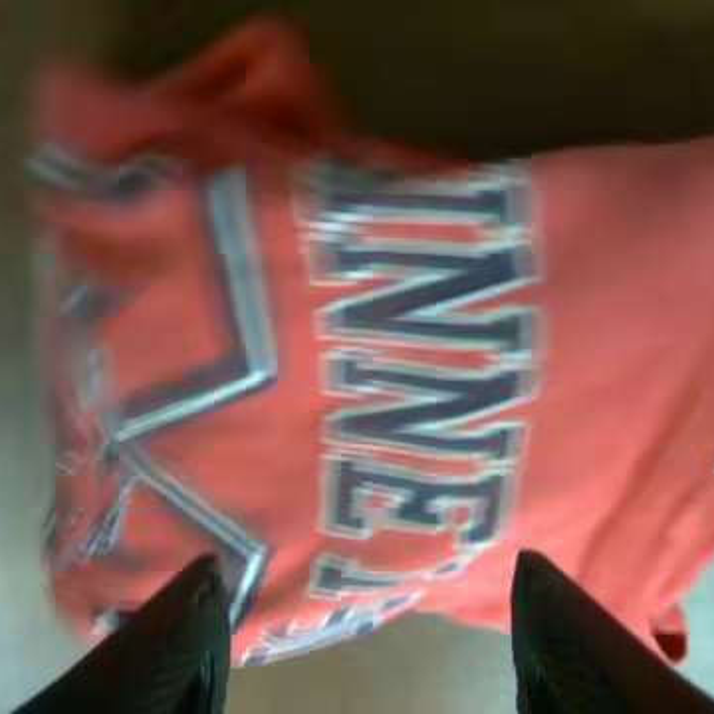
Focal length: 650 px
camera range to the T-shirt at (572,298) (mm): 136
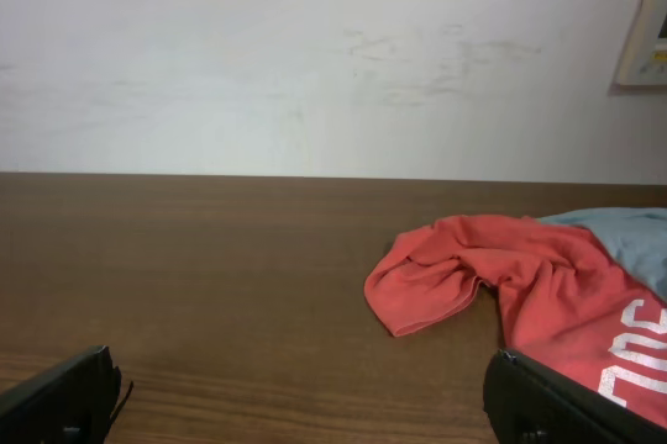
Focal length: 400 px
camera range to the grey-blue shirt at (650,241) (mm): 333
